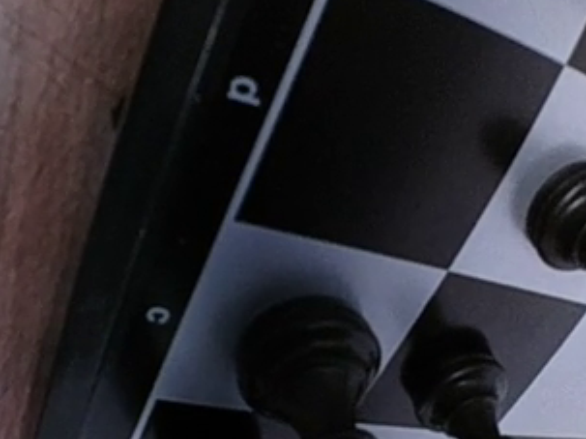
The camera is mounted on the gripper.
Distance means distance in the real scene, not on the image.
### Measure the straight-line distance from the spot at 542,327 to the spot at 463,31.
It's about 53 millimeters.

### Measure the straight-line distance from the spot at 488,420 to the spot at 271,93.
It's about 58 millimeters.

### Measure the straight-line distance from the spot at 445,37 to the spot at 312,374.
It's about 42 millimeters.

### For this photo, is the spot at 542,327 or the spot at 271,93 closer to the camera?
The spot at 271,93 is nearer.

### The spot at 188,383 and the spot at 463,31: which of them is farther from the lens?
The spot at 188,383 sits farther back.

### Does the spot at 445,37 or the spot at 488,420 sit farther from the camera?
the spot at 488,420

